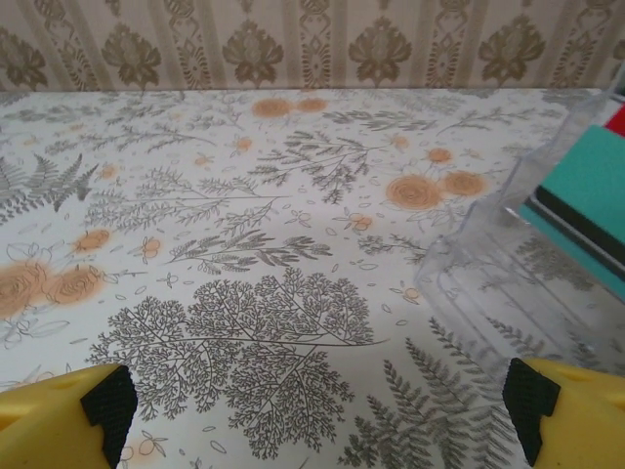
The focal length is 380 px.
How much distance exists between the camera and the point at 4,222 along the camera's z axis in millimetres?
283

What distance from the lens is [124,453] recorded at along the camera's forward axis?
17.3 centimetres

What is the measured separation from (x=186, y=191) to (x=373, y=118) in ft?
0.617

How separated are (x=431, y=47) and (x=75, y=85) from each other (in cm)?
41.5

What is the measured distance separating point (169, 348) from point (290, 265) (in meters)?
0.086

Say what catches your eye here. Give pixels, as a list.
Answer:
- clear tray (489, 273)

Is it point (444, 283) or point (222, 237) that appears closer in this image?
point (444, 283)

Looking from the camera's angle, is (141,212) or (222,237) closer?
(222,237)

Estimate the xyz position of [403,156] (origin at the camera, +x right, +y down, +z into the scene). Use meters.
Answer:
(0.075, -0.066, 0.323)

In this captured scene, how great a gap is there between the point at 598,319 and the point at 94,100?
0.488 m

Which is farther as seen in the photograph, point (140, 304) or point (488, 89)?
point (488, 89)

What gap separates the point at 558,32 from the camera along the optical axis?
0.394 meters

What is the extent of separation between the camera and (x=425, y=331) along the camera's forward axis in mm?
211

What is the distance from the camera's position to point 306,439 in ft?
0.575

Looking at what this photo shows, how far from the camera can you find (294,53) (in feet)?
1.373

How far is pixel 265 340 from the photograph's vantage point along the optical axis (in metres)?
0.210

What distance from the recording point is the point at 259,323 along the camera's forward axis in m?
0.218

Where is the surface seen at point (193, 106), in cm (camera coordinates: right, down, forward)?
(-12.6, -13.2, 39.4)
